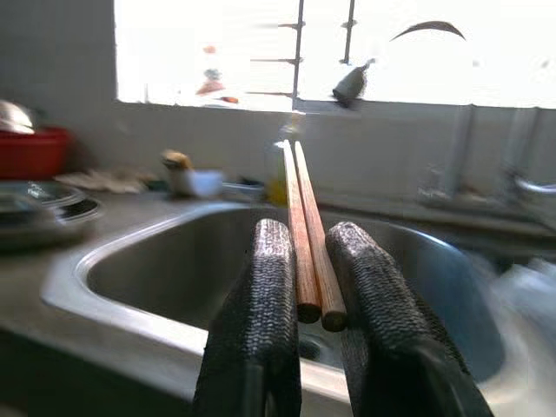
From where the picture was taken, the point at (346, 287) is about 7.8 cm away.
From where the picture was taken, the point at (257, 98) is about 87.6 cm away.
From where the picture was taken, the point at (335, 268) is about 8.8 cm away.
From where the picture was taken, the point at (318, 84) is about 79.6 cm away.
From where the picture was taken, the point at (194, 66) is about 91.6 cm away.
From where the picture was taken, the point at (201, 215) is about 59.9 cm away.
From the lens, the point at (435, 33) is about 51.8 cm away.
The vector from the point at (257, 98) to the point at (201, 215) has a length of 40.2 cm.
